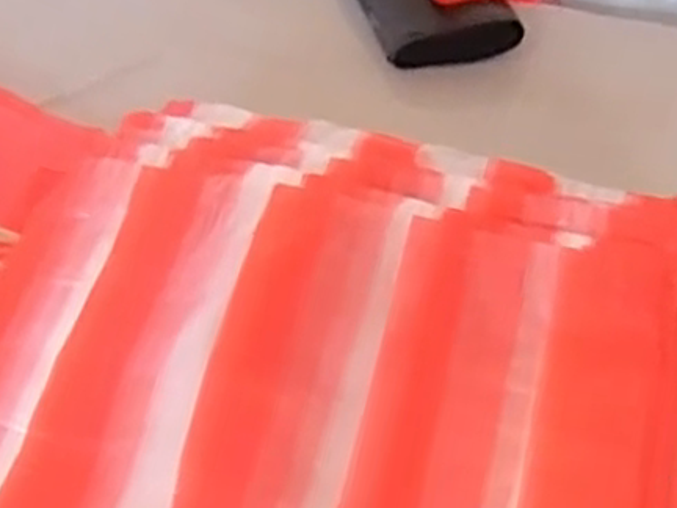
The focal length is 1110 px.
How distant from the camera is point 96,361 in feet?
1.663

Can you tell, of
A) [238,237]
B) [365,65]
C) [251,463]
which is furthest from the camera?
[365,65]

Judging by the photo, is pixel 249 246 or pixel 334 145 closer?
pixel 249 246

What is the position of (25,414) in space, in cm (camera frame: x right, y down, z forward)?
(-13.9, 7.1, 50.0)

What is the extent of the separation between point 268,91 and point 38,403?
417 mm

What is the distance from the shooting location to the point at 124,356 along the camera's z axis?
504 millimetres

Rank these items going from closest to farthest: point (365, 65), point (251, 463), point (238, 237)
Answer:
1. point (251, 463)
2. point (238, 237)
3. point (365, 65)

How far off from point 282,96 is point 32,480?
1.458 feet

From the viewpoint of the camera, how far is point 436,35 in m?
0.749

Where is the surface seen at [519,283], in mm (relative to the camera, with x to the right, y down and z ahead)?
(86, 14, 529)

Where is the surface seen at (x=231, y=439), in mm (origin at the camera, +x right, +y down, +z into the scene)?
(-45, 78, 475)

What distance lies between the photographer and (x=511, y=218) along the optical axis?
0.542m

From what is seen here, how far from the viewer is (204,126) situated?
22.93 inches

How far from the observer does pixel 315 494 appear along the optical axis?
0.471m

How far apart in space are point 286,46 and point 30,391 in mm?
435

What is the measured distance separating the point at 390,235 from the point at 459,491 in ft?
0.403

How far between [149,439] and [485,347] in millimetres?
158

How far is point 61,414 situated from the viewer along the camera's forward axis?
19.54 inches

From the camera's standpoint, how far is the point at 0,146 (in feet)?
2.140

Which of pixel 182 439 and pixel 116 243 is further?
pixel 116 243

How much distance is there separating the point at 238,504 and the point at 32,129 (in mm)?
304

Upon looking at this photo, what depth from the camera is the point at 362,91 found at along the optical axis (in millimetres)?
811

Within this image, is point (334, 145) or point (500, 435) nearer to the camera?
point (500, 435)
